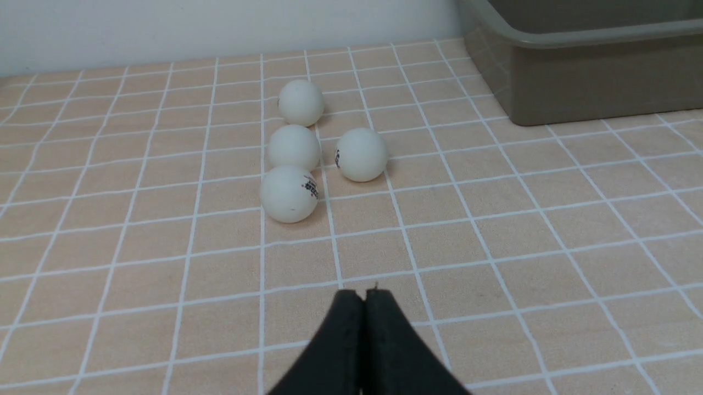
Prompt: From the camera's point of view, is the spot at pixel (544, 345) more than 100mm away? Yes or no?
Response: Yes

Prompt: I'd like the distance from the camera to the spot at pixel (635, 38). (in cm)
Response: ~34.6cm

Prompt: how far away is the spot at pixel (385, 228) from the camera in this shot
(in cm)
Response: ~33.8cm

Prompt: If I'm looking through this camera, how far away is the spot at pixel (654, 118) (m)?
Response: ~0.422m

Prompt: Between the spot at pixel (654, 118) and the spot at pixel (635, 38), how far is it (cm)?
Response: ~10.5cm

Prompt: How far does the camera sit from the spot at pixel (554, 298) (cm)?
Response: ~28.7cm

